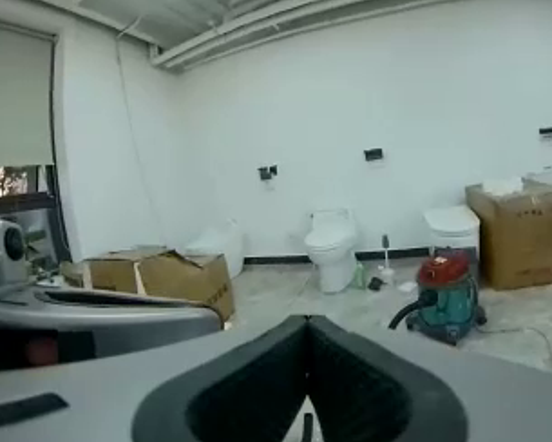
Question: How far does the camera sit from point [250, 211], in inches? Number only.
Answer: 121.2

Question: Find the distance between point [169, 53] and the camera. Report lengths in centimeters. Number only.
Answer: 259.0

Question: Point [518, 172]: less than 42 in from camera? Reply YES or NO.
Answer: NO.

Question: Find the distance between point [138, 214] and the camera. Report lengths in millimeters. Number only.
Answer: 2623

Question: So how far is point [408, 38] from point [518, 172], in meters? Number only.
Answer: 1.647

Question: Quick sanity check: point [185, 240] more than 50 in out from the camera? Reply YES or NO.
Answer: YES.

